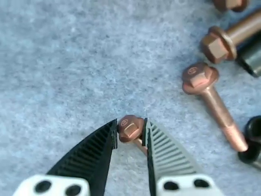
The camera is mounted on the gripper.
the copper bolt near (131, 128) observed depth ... 11 cm
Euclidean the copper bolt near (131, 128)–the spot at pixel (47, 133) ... 7 cm
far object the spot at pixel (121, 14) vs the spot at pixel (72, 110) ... the spot at pixel (72, 110)
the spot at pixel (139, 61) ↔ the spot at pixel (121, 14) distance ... 3 cm
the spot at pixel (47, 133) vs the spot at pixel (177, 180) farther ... the spot at pixel (47, 133)
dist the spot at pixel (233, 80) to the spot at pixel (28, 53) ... 12 cm
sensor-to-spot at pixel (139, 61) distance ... 11 cm
